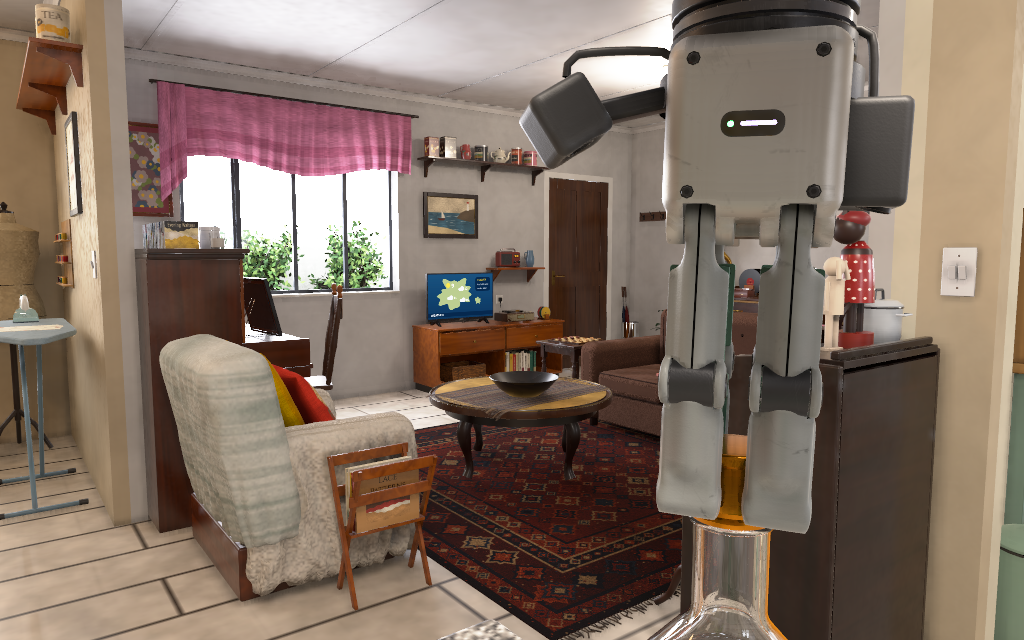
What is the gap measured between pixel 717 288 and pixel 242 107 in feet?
18.665

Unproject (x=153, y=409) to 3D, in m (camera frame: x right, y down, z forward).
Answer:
(-1.580, 0.394, 3.041)

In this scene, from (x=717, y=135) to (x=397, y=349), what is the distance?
6174 millimetres

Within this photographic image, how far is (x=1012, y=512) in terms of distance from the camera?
2.377 metres

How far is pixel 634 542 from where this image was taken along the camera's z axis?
2.987 metres

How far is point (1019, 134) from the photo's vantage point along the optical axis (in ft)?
5.749

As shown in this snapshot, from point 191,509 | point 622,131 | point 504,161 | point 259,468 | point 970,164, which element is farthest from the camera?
point 622,131

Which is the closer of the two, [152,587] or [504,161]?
[152,587]

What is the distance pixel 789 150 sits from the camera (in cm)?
21.3

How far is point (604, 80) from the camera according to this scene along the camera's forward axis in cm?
570.4

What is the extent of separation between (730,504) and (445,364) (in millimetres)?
6250

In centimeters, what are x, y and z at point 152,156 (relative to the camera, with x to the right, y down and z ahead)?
(-258.2, -117.4, 495.6)

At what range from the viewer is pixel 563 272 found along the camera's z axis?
24.351ft

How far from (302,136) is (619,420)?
335.4cm

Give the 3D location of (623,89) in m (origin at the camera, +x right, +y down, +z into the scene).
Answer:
(0.972, -2.009, 6.014)

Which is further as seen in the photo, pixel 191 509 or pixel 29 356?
pixel 29 356

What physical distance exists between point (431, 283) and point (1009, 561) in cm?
477.4

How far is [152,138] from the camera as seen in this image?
4.947 metres

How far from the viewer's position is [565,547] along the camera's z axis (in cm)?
293.6

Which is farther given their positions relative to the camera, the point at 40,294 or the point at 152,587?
the point at 40,294

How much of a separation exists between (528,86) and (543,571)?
437.4 centimetres

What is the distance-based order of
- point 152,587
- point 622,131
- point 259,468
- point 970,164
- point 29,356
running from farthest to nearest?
point 622,131, point 29,356, point 152,587, point 259,468, point 970,164

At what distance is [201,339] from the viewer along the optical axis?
2.756 meters
